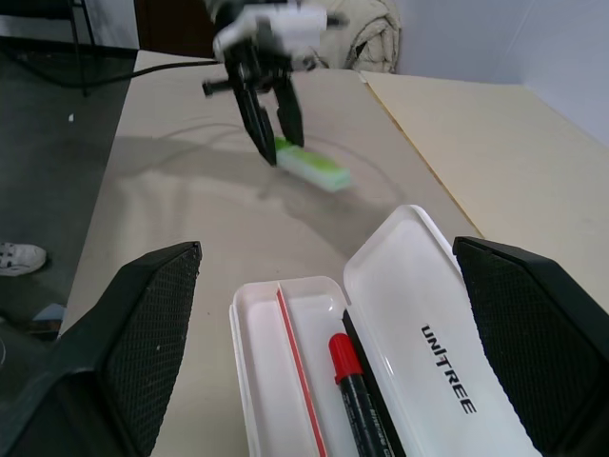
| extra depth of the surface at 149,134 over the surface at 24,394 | 38.5 centimeters |
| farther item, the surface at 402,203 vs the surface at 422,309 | the surface at 402,203 |
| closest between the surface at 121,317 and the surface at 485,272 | the surface at 121,317 |
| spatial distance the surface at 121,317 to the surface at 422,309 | 20.8 centimeters |
